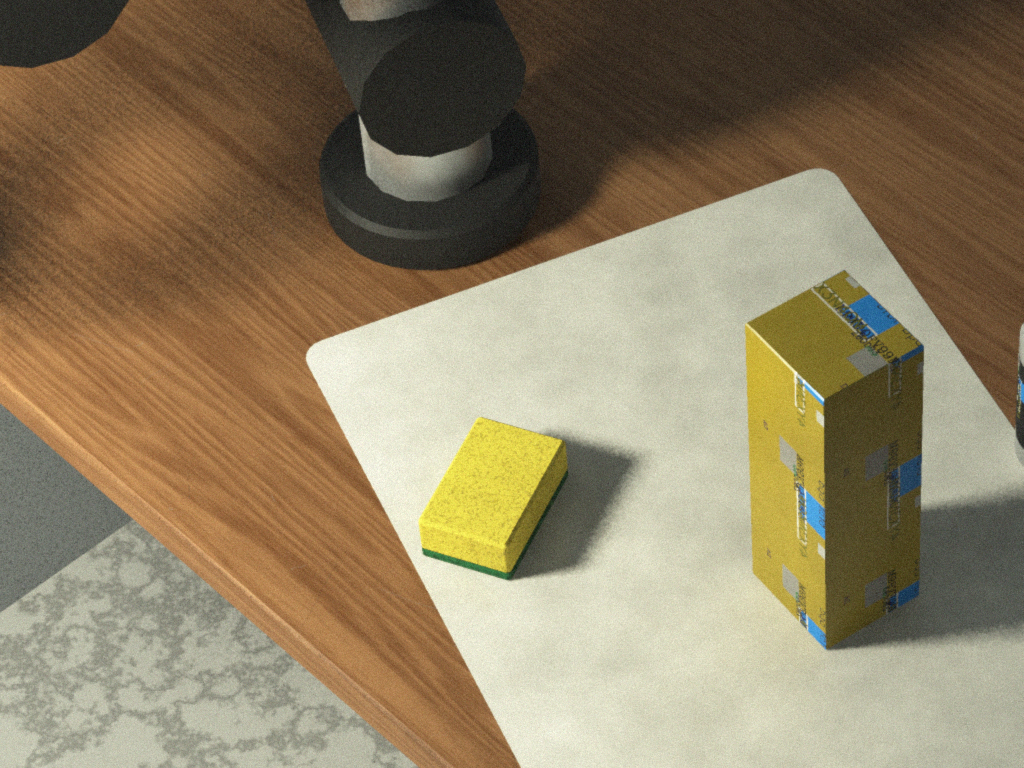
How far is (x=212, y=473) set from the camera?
7.319ft

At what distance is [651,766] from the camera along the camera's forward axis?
6.774 ft

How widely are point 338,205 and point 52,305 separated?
18.9 cm

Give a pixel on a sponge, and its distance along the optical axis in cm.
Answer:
(493, 498), 216.1 cm

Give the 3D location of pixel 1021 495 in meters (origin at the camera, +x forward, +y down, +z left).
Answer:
(2.177, 0.065, -0.296)

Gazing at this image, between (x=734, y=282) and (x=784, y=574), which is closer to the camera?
(x=784, y=574)

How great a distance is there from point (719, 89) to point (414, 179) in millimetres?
234

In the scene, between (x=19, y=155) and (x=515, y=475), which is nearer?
(x=515, y=475)

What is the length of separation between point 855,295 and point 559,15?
0.538 m

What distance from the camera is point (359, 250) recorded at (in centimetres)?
233.6

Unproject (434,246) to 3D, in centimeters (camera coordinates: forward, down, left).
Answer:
(231.1, -8.5, 4.8)

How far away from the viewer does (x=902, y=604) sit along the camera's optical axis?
2.127m

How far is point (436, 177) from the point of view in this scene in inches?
90.86

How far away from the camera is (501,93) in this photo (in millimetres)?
2252

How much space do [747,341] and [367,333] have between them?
365 millimetres

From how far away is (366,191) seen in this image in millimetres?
2332

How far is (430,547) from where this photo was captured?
7.109 ft

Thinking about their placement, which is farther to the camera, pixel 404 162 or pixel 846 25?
pixel 846 25
